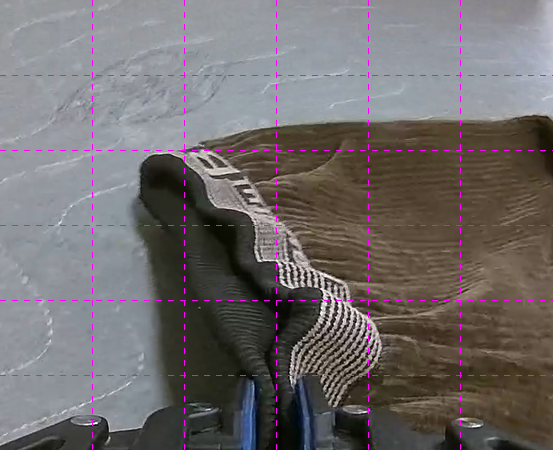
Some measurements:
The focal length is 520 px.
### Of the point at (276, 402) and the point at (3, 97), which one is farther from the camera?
the point at (3, 97)

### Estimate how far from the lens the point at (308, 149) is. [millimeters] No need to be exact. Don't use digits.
three hundred seventy-three millimetres

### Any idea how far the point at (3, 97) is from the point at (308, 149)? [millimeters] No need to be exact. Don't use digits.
two hundred twenty-seven millimetres

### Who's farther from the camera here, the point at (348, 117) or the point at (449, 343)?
the point at (348, 117)

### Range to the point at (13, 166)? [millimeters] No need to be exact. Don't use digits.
three hundred eight millimetres

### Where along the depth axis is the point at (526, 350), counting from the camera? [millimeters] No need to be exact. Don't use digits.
three hundred thirty-eight millimetres

